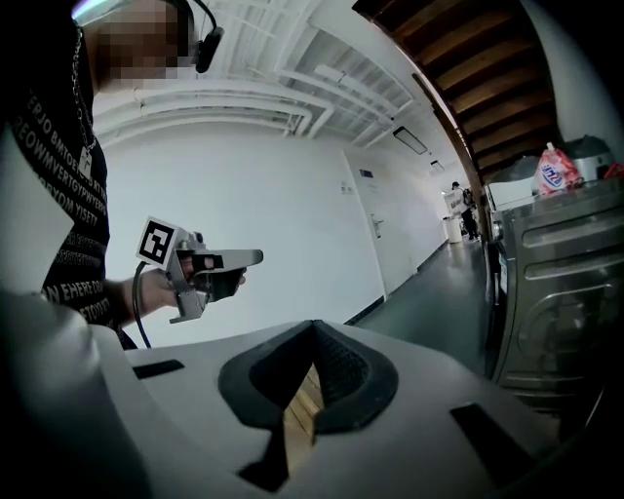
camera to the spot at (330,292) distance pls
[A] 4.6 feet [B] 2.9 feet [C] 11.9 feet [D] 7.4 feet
A
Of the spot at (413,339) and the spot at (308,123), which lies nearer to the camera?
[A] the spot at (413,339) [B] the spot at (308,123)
A
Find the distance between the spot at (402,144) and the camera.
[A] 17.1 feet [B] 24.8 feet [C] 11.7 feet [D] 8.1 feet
D
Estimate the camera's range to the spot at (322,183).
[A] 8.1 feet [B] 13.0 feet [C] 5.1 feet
C
